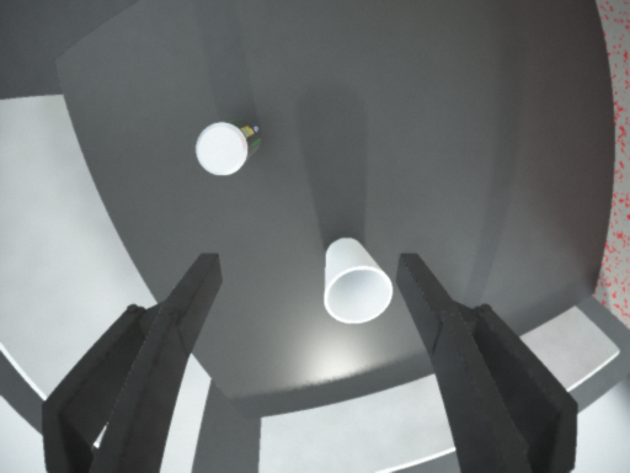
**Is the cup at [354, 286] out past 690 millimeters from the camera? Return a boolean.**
false

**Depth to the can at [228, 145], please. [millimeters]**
272 millimeters

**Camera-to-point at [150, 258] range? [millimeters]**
460 millimeters

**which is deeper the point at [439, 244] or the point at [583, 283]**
the point at [583, 283]

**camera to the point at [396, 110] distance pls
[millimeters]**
392 millimeters

